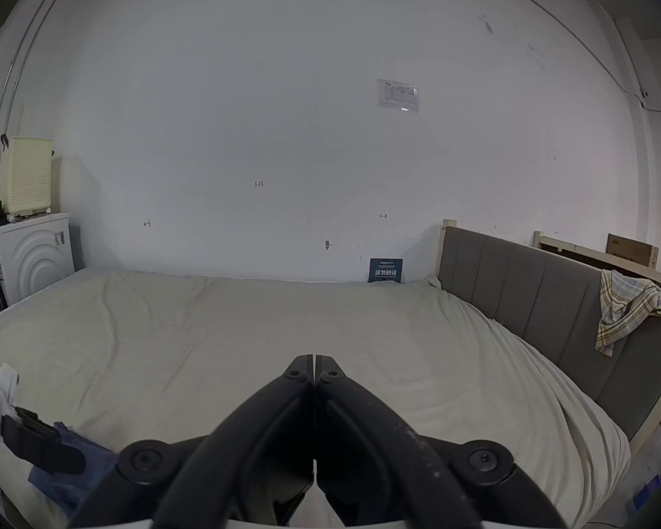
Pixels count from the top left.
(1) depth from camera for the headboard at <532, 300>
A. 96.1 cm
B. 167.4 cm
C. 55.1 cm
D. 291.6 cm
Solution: C. 55.1 cm
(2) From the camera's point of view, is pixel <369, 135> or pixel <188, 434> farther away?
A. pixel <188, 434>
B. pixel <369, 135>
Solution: B. pixel <369, 135>
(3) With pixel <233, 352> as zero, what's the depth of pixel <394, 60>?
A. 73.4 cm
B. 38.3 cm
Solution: B. 38.3 cm
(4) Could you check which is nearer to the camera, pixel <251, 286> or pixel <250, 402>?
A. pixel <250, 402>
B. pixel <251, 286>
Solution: A. pixel <250, 402>
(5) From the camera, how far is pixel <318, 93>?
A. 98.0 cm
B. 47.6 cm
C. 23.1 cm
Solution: A. 98.0 cm
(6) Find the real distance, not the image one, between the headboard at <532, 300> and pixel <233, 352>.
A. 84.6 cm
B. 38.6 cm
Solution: A. 84.6 cm
